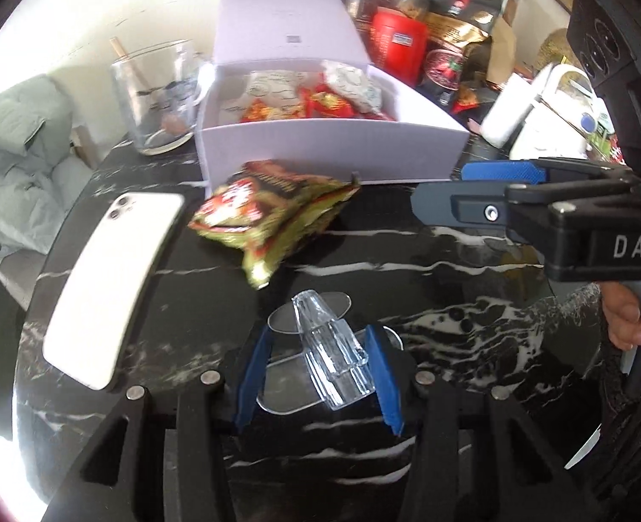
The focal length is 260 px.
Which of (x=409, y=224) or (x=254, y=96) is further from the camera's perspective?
(x=254, y=96)

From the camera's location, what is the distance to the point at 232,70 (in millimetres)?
260

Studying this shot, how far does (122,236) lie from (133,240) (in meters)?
0.013

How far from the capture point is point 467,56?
0.342 meters

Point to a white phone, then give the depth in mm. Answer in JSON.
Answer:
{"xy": [114, 282], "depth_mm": 123}

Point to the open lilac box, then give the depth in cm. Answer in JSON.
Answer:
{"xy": [326, 147], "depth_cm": 16.8}

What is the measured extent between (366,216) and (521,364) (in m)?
0.157

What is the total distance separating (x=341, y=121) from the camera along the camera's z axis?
0.153m

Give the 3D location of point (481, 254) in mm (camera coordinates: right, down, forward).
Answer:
(128, -5, 180)

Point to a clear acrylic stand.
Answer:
(326, 359)

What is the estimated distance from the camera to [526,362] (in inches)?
5.06

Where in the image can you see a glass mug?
(156, 99)

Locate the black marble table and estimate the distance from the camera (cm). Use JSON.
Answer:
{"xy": [412, 257], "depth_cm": 16.9}

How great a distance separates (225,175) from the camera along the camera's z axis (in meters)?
0.163

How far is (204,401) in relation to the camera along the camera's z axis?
6.2 cm

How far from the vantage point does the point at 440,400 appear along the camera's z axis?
0.206 ft

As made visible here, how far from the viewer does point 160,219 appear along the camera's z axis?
15.4 cm

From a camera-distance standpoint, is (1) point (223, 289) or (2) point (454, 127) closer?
(1) point (223, 289)

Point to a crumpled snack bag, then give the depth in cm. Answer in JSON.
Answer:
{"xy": [275, 210], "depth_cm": 11.6}

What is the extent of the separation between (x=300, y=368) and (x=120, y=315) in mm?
105

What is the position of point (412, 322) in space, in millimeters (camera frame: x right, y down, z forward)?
(53, 36, 141)

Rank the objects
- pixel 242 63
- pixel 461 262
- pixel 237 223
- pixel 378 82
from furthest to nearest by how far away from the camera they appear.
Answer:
pixel 378 82
pixel 242 63
pixel 461 262
pixel 237 223

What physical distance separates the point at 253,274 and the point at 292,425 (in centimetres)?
7.2
